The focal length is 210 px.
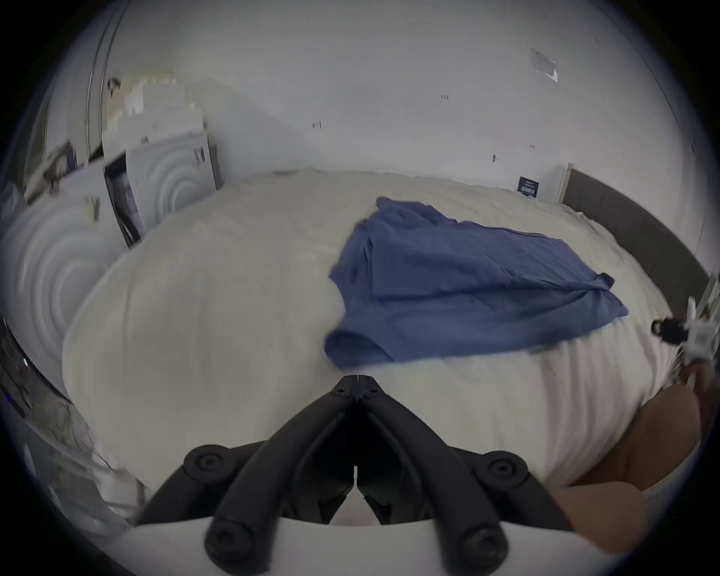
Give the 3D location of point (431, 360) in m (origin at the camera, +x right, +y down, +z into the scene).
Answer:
(0.070, 0.071, 0.195)

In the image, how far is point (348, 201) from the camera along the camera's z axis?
0.519 metres

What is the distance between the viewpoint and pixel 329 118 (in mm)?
830

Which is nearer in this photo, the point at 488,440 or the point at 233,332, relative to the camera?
the point at 488,440

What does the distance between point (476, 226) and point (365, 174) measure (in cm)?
60.5

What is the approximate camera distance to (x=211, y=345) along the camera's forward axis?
0.195m

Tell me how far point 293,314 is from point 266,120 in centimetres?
115.8

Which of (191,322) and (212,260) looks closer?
(191,322)

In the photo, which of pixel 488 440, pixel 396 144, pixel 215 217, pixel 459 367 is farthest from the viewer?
pixel 396 144

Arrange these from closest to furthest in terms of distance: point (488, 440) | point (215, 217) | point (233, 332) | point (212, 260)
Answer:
point (488, 440) < point (233, 332) < point (212, 260) < point (215, 217)

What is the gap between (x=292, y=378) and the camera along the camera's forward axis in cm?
17.8

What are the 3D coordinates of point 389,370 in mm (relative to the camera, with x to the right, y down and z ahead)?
(27, 76, 188)

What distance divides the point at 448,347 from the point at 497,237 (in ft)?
1.084

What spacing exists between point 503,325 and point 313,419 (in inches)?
9.68

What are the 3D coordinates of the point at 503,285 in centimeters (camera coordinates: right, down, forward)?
(19.9, -0.4, 25.4)

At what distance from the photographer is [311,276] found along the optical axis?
0.287 m

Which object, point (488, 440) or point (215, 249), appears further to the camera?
point (215, 249)

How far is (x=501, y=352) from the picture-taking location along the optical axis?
19.8cm

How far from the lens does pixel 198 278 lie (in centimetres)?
27.8

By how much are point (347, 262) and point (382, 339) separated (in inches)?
5.22

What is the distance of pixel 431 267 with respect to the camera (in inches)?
10.05

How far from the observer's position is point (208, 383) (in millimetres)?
162

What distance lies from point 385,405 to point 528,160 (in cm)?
151.6
